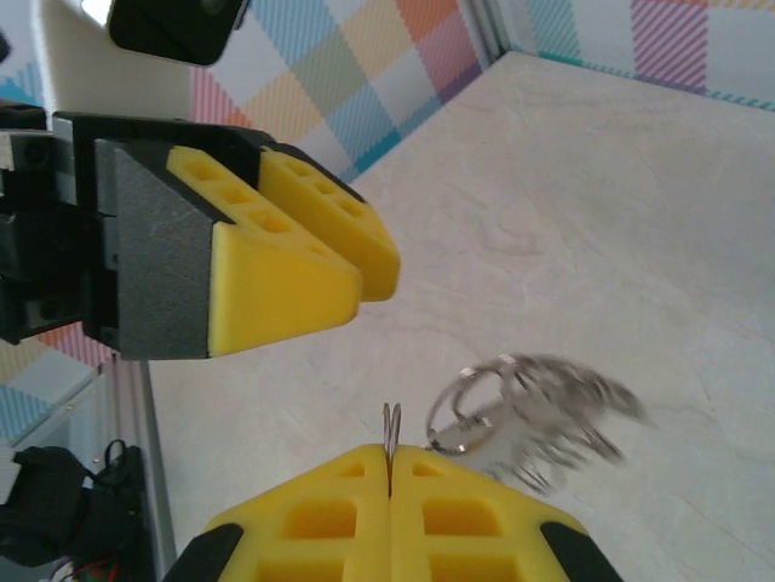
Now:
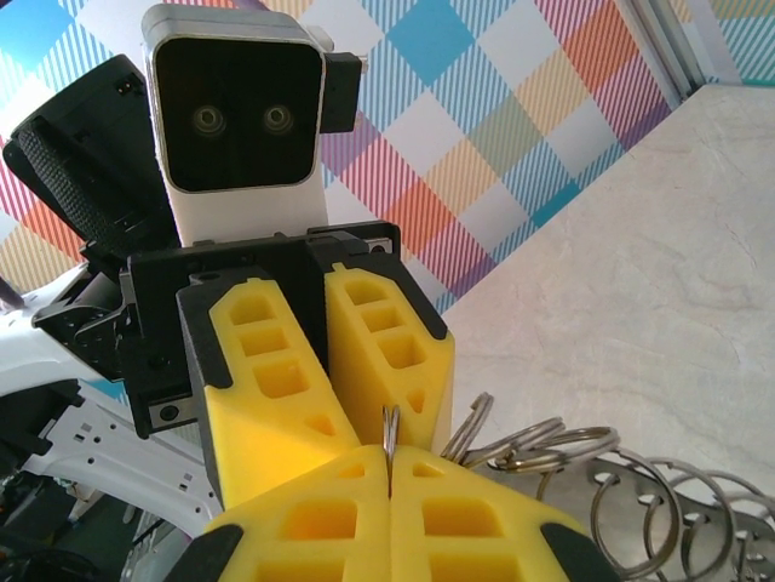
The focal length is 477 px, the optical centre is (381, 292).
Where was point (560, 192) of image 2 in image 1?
[382, 139]
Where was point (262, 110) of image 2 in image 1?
moved
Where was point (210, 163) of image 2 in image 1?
moved
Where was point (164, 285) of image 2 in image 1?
moved
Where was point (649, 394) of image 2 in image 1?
[452, 331]
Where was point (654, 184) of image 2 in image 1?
[465, 139]
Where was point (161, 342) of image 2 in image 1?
moved
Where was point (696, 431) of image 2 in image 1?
[488, 361]
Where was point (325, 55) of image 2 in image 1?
moved
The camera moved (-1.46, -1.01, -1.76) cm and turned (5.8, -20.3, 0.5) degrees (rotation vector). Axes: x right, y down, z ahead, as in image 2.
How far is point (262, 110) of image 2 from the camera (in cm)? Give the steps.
Same point in image 1: it moved, so can't triangulate
Depth ≈ 13.1 cm
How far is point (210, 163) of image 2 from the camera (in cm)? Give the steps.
Same point in image 1: it moved, so can't triangulate
Depth ≈ 13.9 cm
